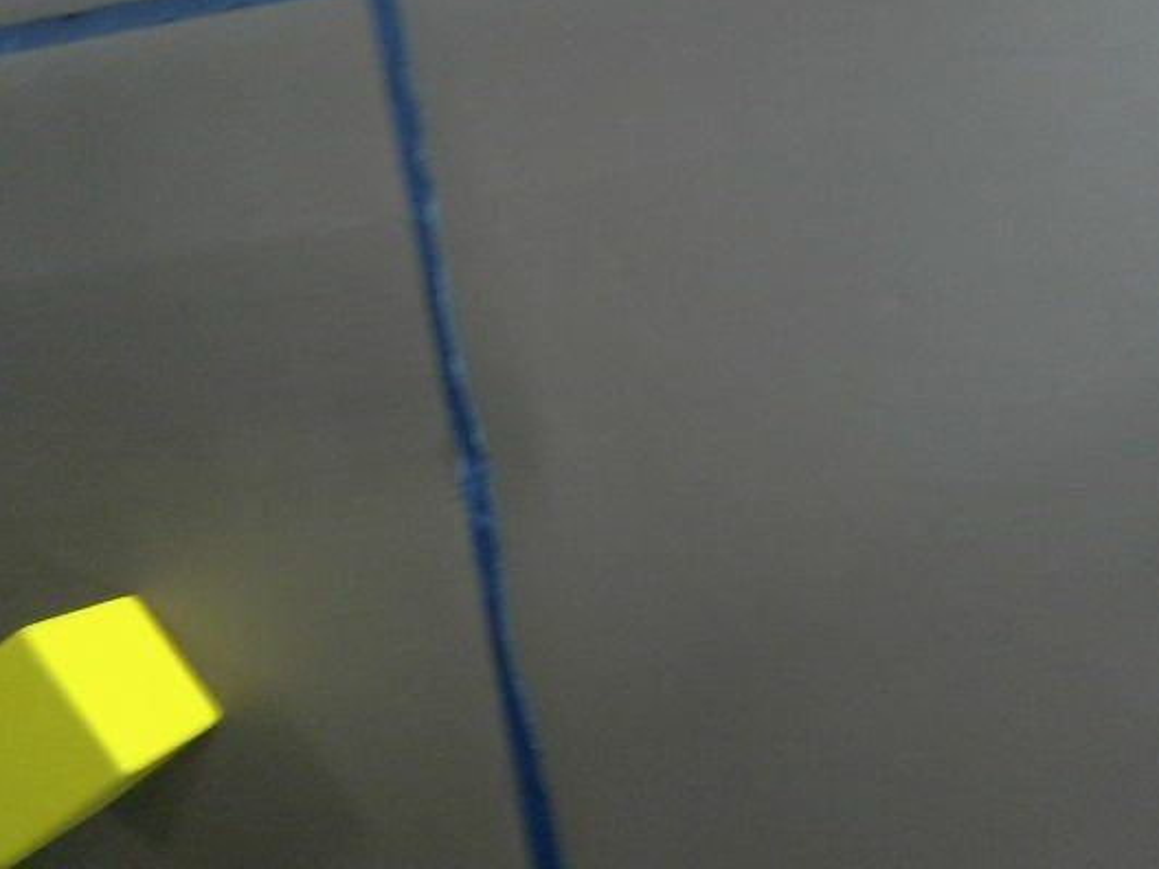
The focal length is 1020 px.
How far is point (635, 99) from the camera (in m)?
0.322
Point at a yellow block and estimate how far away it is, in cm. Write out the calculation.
Pixel: (102, 698)
Endpoints: (11, 639), (115, 797)
Apparent span = sqrt((115 - 11)^2 + (797 - 639)^2) = 189 px
Real span: about 5.0 cm
Depth = focal length * real span / apparent span = 1020 * 5.0 / 189 = 27.0 cm
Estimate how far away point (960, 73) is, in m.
0.320
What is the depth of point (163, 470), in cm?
32.2
